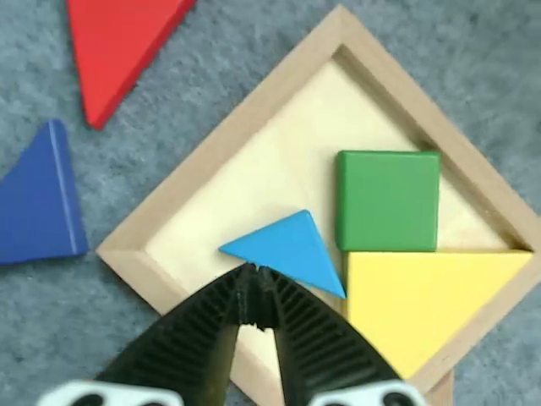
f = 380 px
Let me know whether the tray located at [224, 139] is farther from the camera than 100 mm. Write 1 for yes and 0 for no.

1

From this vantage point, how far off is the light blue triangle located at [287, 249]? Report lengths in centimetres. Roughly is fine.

It's 13 cm away.

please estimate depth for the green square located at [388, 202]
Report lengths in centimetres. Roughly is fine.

It's roughly 13 cm from the lens.

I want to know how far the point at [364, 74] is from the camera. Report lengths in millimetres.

Approximately 135 mm.

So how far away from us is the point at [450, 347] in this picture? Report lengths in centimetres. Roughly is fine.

Depth: 14 cm.

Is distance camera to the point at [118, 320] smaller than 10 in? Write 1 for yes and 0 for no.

1

